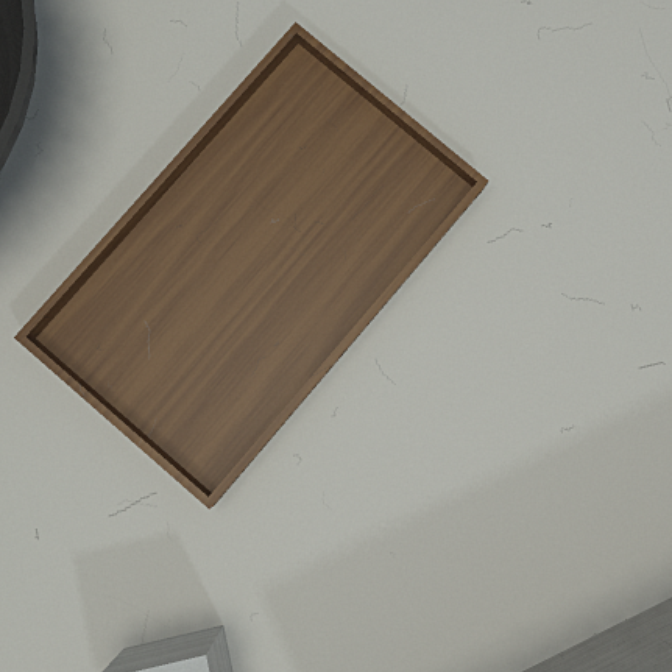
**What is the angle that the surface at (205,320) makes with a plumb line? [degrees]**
90

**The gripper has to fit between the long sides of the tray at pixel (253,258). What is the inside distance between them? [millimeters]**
71

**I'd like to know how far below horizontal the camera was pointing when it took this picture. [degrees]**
86

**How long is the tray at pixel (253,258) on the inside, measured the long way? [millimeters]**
120

